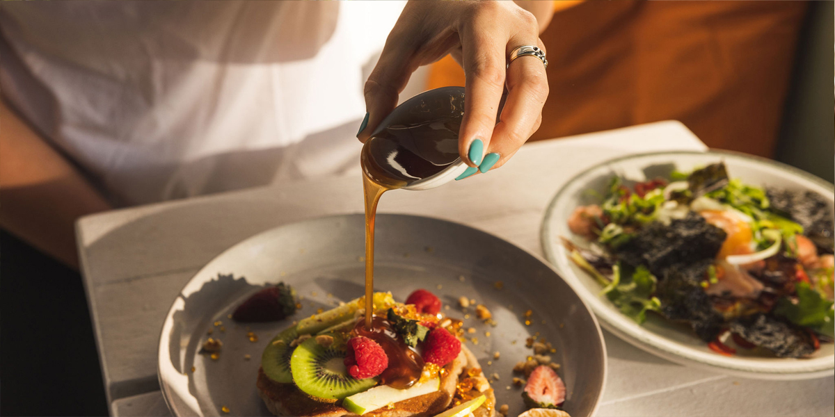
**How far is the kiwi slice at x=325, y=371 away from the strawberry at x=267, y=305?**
0.067m

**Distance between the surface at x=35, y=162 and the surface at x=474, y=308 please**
0.386m

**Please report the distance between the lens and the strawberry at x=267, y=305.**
0.432m

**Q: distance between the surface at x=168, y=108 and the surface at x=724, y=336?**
0.459m

